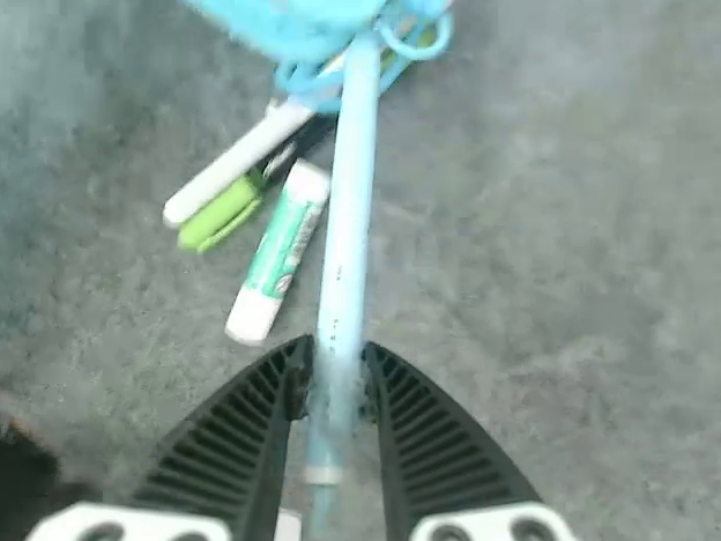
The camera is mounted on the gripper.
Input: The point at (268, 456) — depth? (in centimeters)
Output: 9.4 centimeters
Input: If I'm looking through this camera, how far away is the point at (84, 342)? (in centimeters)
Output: 25.1 centimeters
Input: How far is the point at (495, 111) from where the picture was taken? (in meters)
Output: 0.241 meters
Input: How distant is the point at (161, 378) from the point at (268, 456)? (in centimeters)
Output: 18.2 centimeters
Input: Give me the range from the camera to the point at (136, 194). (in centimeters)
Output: 24.0 centimeters
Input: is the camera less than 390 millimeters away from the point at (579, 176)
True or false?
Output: true
